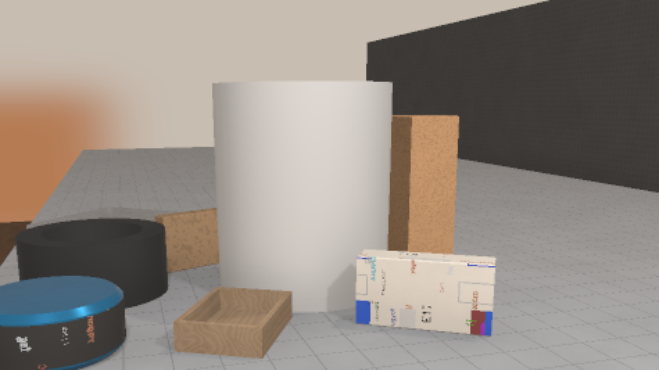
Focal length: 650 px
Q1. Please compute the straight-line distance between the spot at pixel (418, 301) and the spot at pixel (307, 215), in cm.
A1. 9

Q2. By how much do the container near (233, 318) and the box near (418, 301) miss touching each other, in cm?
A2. 4

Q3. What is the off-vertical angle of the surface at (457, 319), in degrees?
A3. 0

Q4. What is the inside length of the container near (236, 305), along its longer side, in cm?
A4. 7

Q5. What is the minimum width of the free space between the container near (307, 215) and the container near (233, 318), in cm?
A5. 1

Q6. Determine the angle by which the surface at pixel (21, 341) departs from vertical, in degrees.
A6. 0

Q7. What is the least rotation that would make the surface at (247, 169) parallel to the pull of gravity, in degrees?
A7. 0

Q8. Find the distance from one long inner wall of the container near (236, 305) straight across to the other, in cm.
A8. 5

